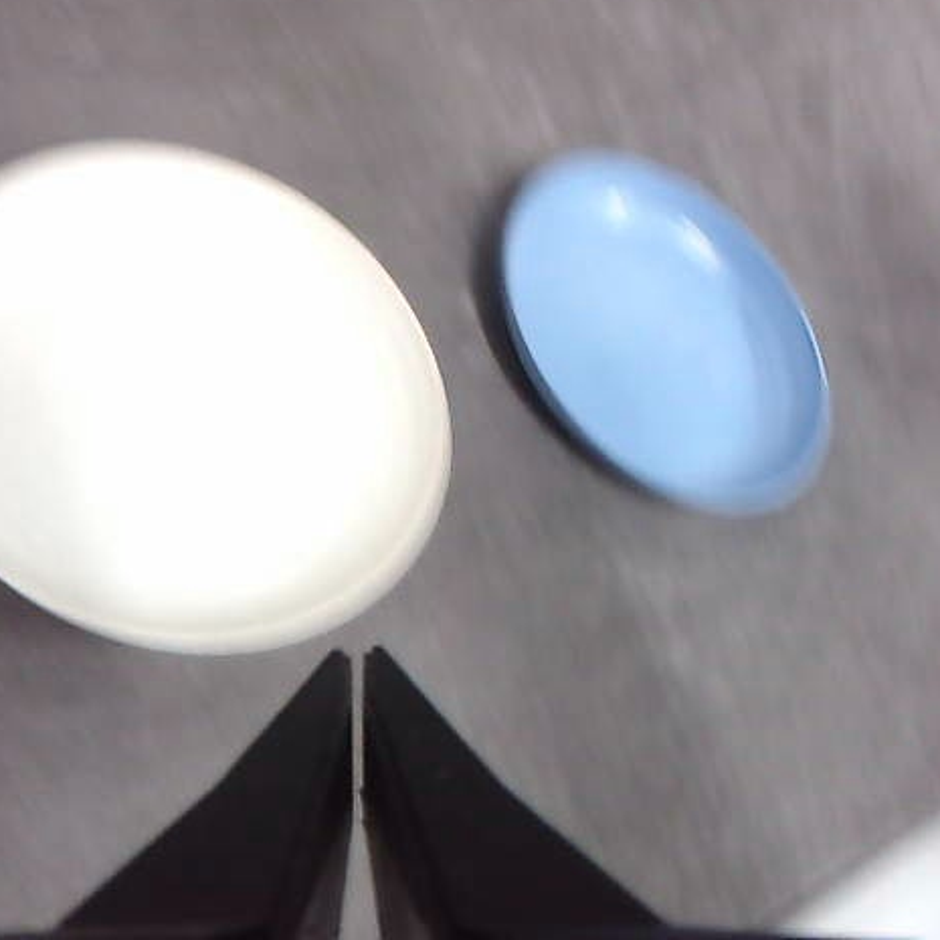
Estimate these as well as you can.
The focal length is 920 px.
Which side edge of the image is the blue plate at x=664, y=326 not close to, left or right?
Left.

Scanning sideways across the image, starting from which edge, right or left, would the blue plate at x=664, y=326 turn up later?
Left.

